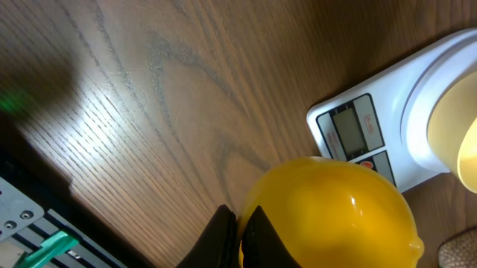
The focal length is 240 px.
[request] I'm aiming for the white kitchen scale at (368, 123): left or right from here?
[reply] Right, no doubt.
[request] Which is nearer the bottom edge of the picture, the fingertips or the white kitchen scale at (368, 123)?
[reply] The fingertips are closer to the bottom edge than the white kitchen scale at (368, 123).
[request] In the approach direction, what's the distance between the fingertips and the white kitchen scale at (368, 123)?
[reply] About 14.8 centimeters.
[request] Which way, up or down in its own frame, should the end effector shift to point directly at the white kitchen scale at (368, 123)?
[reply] Move down.
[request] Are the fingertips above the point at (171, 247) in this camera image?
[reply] Yes.
